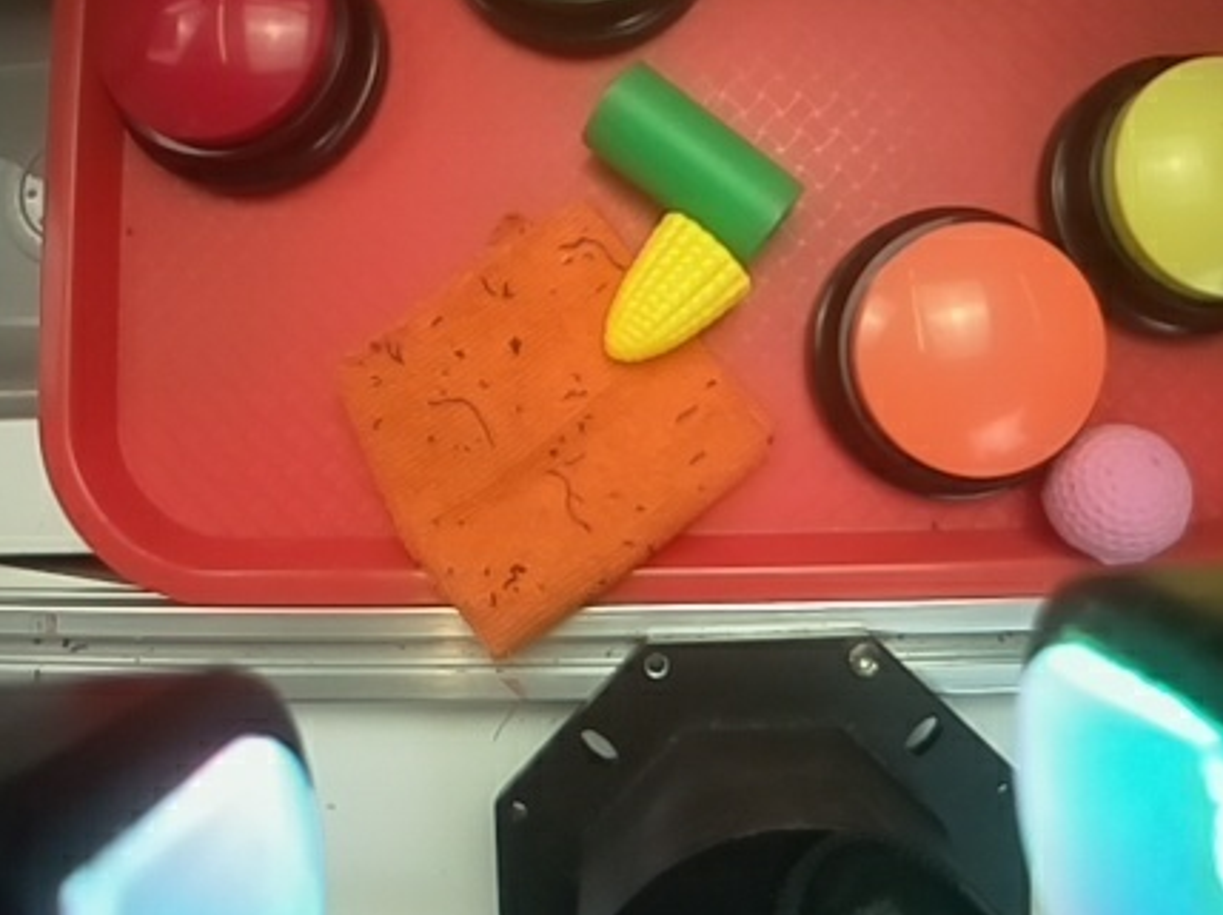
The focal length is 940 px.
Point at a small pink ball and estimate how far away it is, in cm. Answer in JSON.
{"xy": [1124, 491], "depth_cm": 25.5}
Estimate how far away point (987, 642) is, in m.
0.279
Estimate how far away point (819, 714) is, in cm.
26.0
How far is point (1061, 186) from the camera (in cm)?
28.1
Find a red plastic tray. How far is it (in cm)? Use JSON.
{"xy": [129, 466], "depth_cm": 28.2}
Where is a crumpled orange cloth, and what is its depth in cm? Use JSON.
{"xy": [548, 426], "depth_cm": 27.0}
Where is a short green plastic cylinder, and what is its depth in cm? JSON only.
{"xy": [694, 161], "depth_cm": 26.4}
